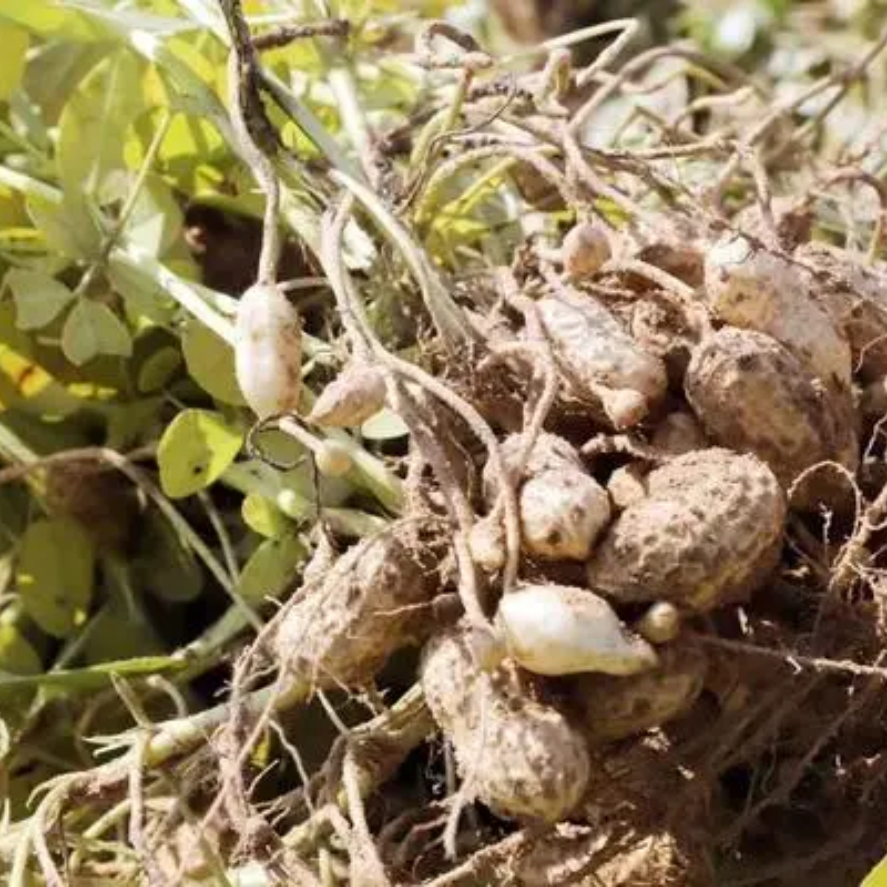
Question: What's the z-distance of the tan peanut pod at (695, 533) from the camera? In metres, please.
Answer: 0.463

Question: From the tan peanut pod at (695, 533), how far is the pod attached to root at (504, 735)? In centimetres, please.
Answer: 4.5

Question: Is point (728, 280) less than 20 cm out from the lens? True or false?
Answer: False

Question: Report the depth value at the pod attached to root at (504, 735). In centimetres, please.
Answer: 45.9

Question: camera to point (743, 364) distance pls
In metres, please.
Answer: 0.481

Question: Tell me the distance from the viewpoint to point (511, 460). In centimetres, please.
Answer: 46.9

